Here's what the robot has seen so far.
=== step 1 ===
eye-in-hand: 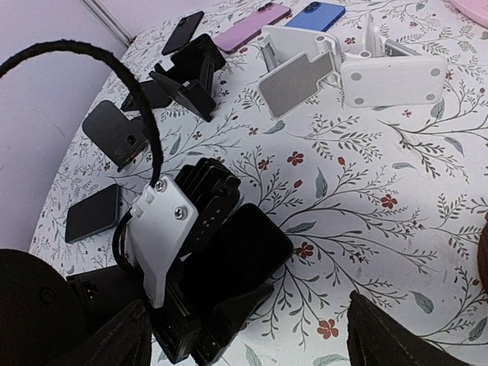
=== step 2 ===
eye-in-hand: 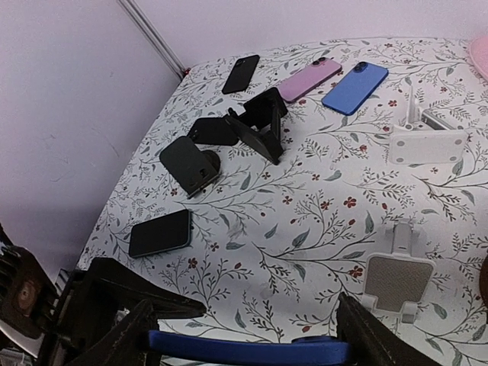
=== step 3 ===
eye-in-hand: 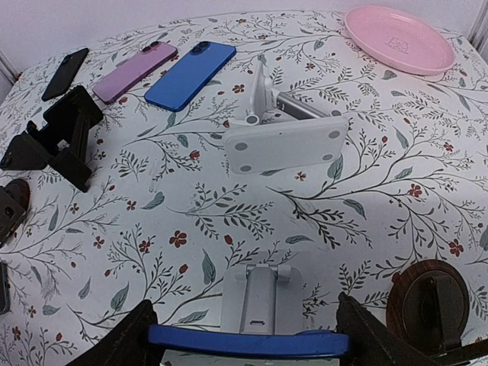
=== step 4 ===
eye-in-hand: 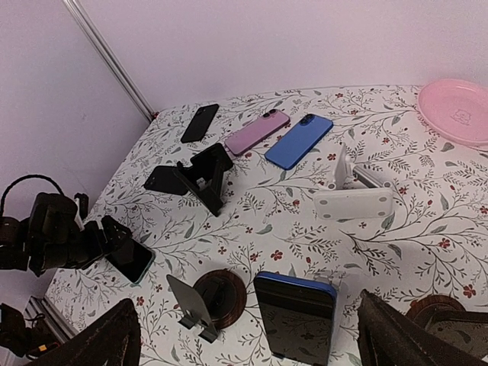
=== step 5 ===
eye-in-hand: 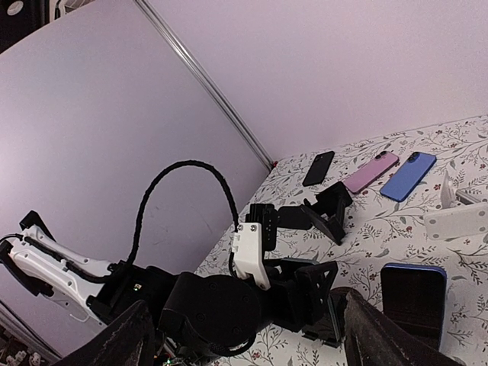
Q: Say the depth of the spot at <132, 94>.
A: The spot at <132, 94> appears at a camera distance of 0.753 m.
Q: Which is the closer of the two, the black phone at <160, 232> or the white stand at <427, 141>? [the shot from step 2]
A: Of the black phone at <160, 232> and the white stand at <427, 141>, the shallower in depth is the white stand.
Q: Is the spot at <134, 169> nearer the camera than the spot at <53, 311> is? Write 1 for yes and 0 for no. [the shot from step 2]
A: 0
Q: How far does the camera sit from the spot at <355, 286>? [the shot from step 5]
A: In camera coordinates, the spot at <355, 286> has a depth of 0.382 m.
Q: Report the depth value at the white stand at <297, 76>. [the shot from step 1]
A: In camera coordinates, the white stand at <297, 76> has a depth of 0.260 m.
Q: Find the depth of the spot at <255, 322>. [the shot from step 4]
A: The estimated depth of the spot at <255, 322> from the camera is 0.314 m.
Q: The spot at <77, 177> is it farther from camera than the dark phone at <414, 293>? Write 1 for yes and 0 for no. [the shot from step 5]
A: 1
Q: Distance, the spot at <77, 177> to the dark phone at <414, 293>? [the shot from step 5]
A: Taking depth into account, the spot at <77, 177> and the dark phone at <414, 293> are 0.790 m apart.
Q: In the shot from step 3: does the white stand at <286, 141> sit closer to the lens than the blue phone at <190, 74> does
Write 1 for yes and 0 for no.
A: 1
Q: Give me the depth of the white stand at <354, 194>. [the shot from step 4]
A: The depth of the white stand at <354, 194> is 0.309 m.
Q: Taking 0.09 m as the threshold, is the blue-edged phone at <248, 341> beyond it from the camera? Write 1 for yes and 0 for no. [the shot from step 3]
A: 0
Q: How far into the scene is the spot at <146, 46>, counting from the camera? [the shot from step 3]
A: The spot at <146, 46> has a depth from the camera of 0.410 m.
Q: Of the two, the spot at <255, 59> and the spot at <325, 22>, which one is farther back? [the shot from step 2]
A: As for the spot at <255, 59> and the spot at <325, 22>, the farther away is the spot at <255, 59>.
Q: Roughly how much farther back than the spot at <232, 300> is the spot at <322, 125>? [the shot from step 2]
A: The range offset of the spot at <322, 125> beyond the spot at <232, 300> is 0.093 m.
